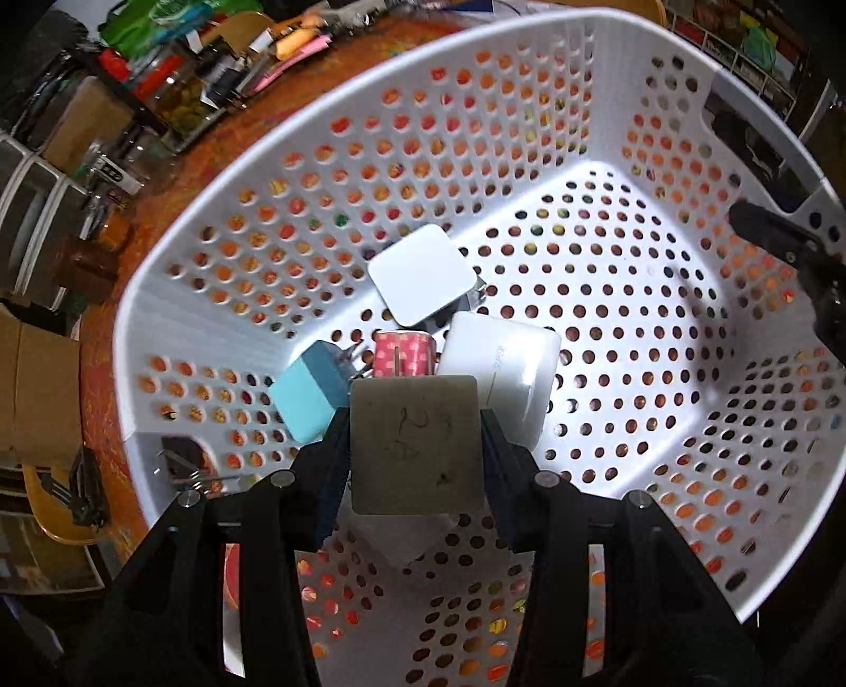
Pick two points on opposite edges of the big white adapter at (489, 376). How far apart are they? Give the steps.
Physical size: about 5.4 cm
Endpoints: (438, 364), (551, 392)
Size in the image = sqrt((551 - 438)^2 + (392 - 364)^2) = 116 px
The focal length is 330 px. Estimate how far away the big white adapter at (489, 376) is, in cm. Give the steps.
Distance from the camera = focal length * physical size / size in the image = 330 * 5.4 / 116 = 15.4 cm
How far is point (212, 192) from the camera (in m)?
0.101
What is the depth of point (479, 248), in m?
0.189
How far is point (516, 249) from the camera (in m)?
0.182
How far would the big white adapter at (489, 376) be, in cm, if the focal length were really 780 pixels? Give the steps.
Distance from the camera = focal length * physical size / size in the image = 780 * 5.4 / 116 = 36.3 cm
